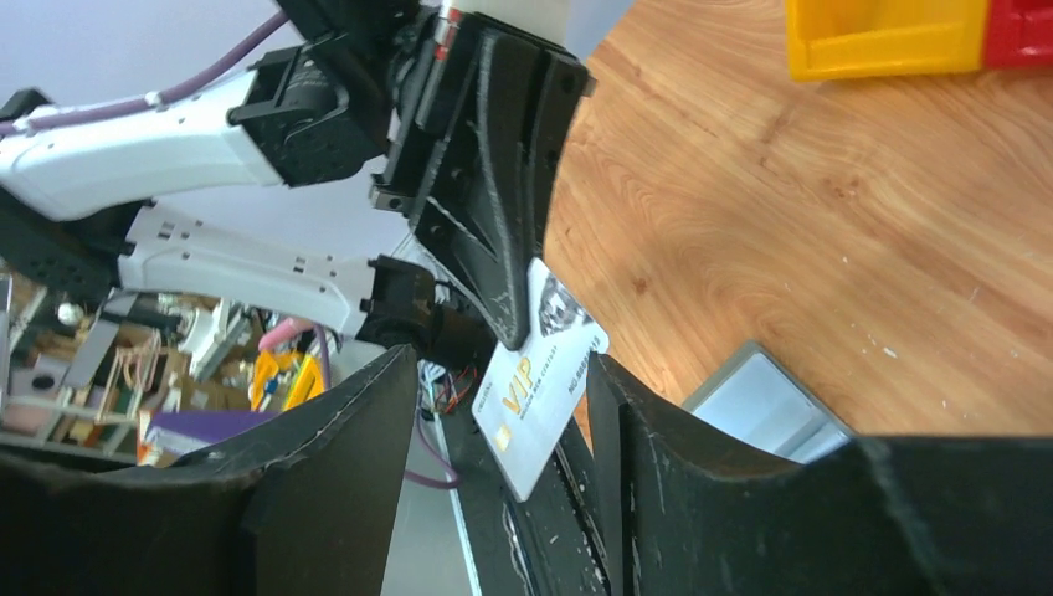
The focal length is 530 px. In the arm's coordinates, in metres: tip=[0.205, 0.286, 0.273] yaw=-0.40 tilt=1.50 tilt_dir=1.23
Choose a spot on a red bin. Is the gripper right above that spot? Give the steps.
Red bin: pixel (1018, 46)
Going straight down, the gripper lands at: (821, 511)
Error right in the picture: about 0.184 m
Error up in the picture: about 0.212 m
Picture right, in the arm's axes = (cos(yaw), sin(yaw)) = (cos(-0.40), sin(-0.40)) = (0.921, -0.389)
Picture up, in the arm's axes = (-sin(yaw), cos(yaw)) = (0.389, 0.921)
Move = error right * picture right + error up * picture up = 0.184 * (0.921, -0.389) + 0.212 * (0.389, 0.921) = (0.252, 0.124) m
Target = tip + move = (0.205, 0.286) + (0.252, 0.124) = (0.457, 0.410) m
Length of the move = sqrt(0.252^2 + 0.124^2) = 0.281 m
Lined up (within 0.02 m)? 0.281 >= 0.02, so no
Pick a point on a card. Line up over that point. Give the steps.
Card: pixel (532, 390)
Going straight down, the gripper lands at: (821, 511)
Error right in the picture: about -0.035 m
Error up in the picture: about 0.019 m
Picture right, in the arm's axes = (cos(yaw), sin(yaw)) = (cos(-0.40), sin(-0.40)) = (0.921, -0.389)
Picture up, in the arm's axes = (-sin(yaw), cos(yaw)) = (0.389, 0.921)
Move = error right * picture right + error up * picture up = -0.035 * (0.921, -0.389) + 0.019 * (0.389, 0.921) = (-0.025, 0.031) m
Target = tip + move = (0.205, 0.286) + (-0.025, 0.031) = (0.180, 0.317) m
Length of the move = sqrt((-0.025)^2 + 0.031^2) = 0.040 m
Lined up before moving (within 0.02 m)? 0.040 >= 0.02, so no
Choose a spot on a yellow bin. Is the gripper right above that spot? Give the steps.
Yellow bin: pixel (853, 37)
Going straight down, the gripper lands at: (821, 511)
Error right in the picture: about 0.126 m
Error up in the picture: about 0.280 m
Picture right, in the arm's axes = (cos(yaw), sin(yaw)) = (cos(-0.40), sin(-0.40)) = (0.921, -0.389)
Picture up, in the arm's axes = (-sin(yaw), cos(yaw)) = (0.389, 0.921)
Move = error right * picture right + error up * picture up = 0.126 * (0.921, -0.389) + 0.280 * (0.389, 0.921) = (0.225, 0.209) m
Target = tip + move = (0.205, 0.286) + (0.225, 0.209) = (0.430, 0.495) m
Length of the move = sqrt(0.225^2 + 0.209^2) = 0.307 m
Lined up (within 0.02 m)? 0.307 >= 0.02, so no
